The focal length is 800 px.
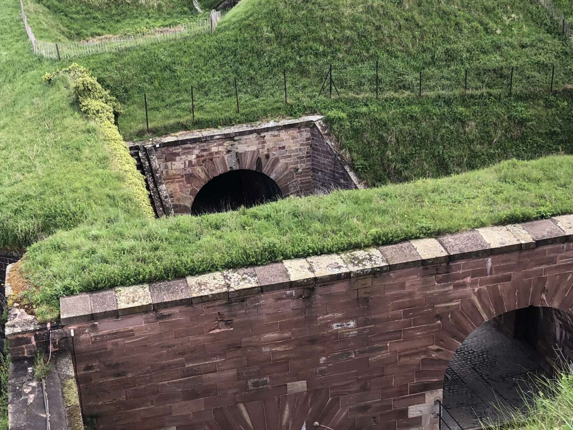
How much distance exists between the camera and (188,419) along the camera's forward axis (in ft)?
37.0

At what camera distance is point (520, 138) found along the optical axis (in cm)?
1968

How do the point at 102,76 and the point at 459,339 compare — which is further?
the point at 102,76

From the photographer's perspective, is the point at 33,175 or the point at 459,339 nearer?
the point at 459,339

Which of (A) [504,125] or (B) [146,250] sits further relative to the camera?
(A) [504,125]

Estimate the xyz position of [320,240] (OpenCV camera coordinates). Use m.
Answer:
(0.47, 0.35, 11.61)

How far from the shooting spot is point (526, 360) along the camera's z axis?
49.2 ft

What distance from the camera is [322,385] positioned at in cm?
1176

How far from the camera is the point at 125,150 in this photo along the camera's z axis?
53.6 ft

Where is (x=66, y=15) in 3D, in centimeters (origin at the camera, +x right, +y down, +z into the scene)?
(-716, -648, 2525)

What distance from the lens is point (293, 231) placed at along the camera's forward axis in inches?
470

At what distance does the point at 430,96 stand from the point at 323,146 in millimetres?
3035

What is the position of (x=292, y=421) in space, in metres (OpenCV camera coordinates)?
(0.06, 2.92, 11.83)

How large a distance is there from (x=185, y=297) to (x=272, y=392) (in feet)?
6.75

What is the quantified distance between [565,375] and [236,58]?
46.3 feet

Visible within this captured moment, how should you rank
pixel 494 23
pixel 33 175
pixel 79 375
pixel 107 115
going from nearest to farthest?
pixel 79 375 < pixel 33 175 < pixel 107 115 < pixel 494 23

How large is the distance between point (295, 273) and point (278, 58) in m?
11.3

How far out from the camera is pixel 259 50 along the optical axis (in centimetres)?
2153

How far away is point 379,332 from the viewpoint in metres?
11.7

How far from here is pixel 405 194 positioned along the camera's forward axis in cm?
1301

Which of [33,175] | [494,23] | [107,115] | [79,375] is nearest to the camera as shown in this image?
[79,375]

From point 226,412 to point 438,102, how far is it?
11.2m

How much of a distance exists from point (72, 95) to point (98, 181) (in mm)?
4534
